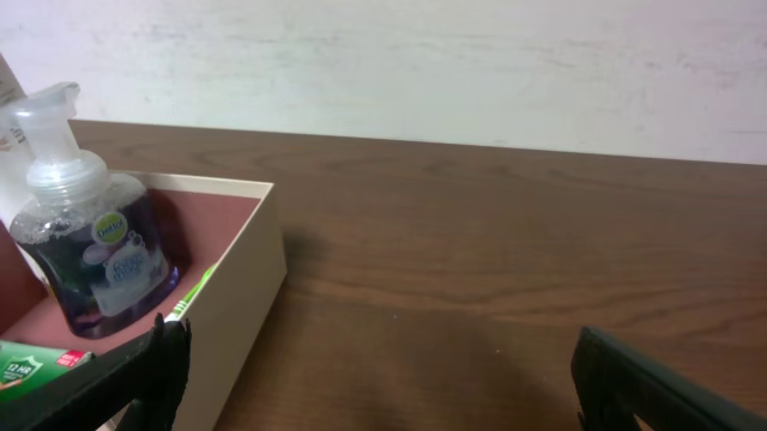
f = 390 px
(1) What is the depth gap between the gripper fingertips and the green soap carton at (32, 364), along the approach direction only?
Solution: 3.9 inches
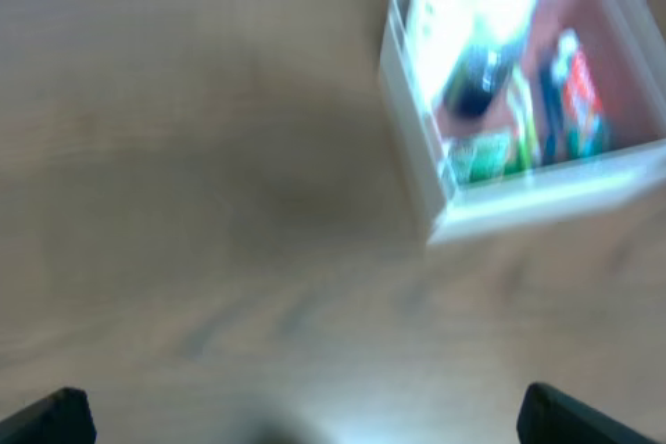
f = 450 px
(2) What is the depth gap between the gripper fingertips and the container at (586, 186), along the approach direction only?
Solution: 11.0 inches
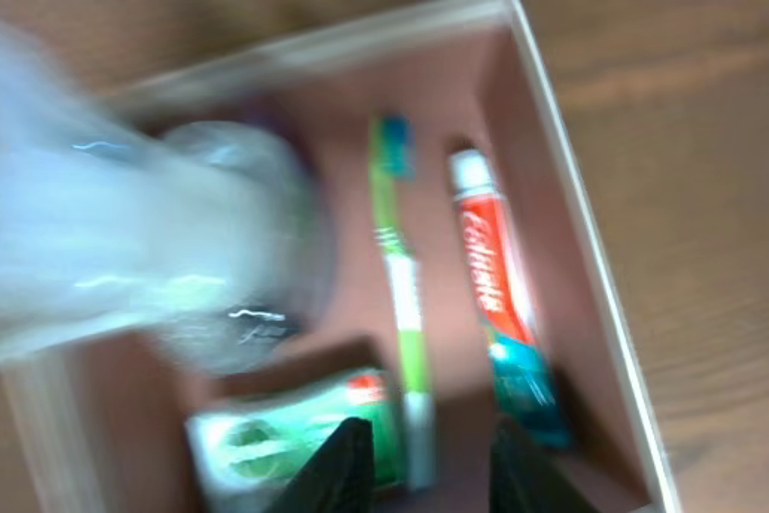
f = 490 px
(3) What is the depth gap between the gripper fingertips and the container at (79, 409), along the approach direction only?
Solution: 2.2 inches
